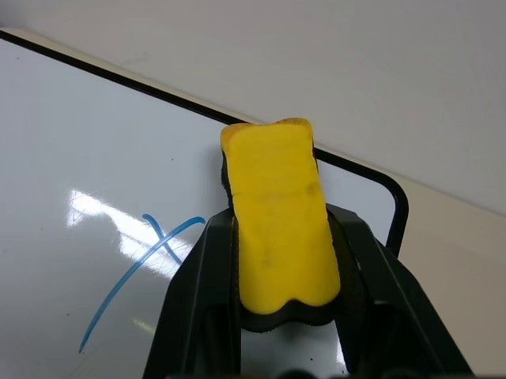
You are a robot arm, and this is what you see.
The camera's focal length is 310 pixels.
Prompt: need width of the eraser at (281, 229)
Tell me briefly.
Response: Roughly 1 in.

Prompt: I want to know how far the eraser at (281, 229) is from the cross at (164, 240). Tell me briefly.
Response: Straight line: 2 in.

